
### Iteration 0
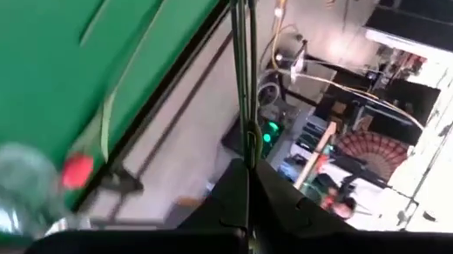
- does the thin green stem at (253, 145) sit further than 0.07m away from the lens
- Yes.
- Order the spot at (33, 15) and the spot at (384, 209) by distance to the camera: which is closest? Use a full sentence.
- Of the spot at (33, 15) and the spot at (384, 209), the one in front from the camera's view is the spot at (33, 15).
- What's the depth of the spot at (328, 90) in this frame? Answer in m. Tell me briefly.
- The spot at (328, 90) appears at a camera distance of 2.86m.
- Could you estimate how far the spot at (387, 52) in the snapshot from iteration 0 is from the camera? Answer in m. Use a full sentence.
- The spot at (387, 52) in the snapshot from iteration 0 sits 3.09m from the camera.
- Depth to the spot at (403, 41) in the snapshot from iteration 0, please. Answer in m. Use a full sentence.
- The scene depth at the spot at (403, 41) in the snapshot from iteration 0 is 2.81m.

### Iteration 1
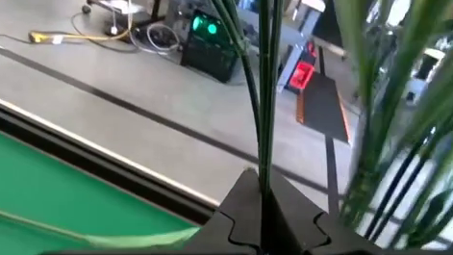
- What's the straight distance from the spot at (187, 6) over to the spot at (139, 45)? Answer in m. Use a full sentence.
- Going straight from the spot at (187, 6) to the spot at (139, 45) covers 0.53m.
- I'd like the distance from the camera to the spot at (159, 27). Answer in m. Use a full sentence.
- Looking through the camera, the spot at (159, 27) is about 2.81m away.
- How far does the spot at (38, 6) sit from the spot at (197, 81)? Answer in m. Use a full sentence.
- From the spot at (197, 81) to the spot at (38, 6) it is 1.55m.

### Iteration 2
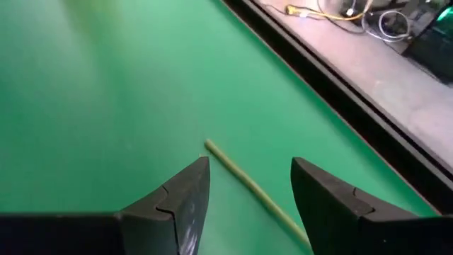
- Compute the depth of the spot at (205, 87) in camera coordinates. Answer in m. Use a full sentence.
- The distance from the camera to the spot at (205, 87) is 0.19m.
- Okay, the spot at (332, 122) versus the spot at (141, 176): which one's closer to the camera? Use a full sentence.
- Between the spot at (332, 122) and the spot at (141, 176), the one more in the foreground is the spot at (141, 176).
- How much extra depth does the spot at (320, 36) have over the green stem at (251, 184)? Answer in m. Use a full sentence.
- With the green stem at (251, 184) set to zero depth, the spot at (320, 36) sits at 1.77m.
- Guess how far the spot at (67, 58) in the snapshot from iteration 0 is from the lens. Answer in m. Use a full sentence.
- Measured from the camera, the spot at (67, 58) in the snapshot from iteration 0 is 0.32m away.

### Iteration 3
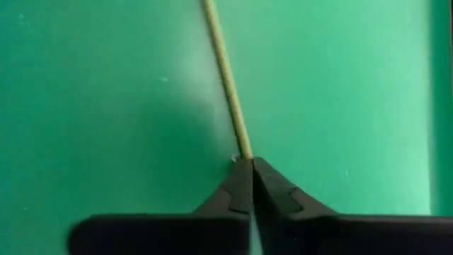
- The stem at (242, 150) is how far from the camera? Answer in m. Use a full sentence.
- In camera coordinates, the stem at (242, 150) has a depth of 0.11m.
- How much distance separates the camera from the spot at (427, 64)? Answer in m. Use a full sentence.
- The spot at (427, 64) has a depth from the camera of 0.14m.

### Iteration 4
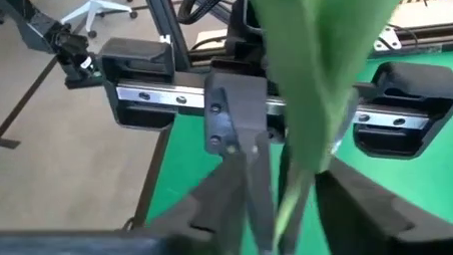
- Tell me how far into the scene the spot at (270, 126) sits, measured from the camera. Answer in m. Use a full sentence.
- Along the camera's viewing axis, the spot at (270, 126) is 0.19m out.
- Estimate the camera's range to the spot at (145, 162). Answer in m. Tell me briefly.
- The spot at (145, 162) lies at roughly 1.77m from the camera.
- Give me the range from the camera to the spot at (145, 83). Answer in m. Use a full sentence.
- From where the picture was taken, the spot at (145, 83) is about 0.18m away.
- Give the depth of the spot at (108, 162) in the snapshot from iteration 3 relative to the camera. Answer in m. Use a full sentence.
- In camera coordinates, the spot at (108, 162) in the snapshot from iteration 3 has a depth of 0.10m.
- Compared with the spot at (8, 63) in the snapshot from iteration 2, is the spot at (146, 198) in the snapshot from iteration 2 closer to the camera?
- Yes.
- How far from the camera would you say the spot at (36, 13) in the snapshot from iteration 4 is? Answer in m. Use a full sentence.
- The distance between the lens and the spot at (36, 13) in the snapshot from iteration 4 is 0.66m.
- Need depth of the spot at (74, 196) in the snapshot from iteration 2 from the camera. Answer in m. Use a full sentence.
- The camera sees the spot at (74, 196) in the snapshot from iteration 2 at a depth of 0.13m.
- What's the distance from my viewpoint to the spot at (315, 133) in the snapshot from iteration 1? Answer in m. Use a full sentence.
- Looking through the camera, the spot at (315, 133) in the snapshot from iteration 1 is about 2.45m away.
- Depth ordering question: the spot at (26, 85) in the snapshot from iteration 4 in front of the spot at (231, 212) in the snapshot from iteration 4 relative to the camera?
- No.
